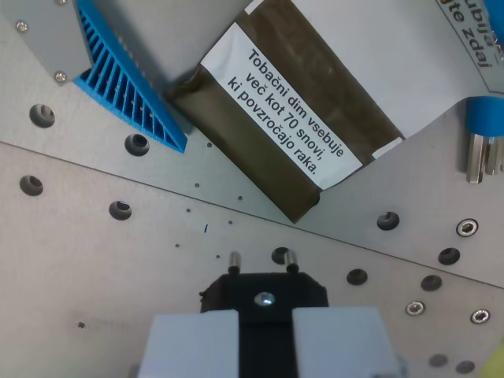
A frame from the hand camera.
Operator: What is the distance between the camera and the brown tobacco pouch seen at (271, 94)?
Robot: Roughly 33.1cm.
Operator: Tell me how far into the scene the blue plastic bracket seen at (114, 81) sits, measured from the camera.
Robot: 31.6cm, roughly.
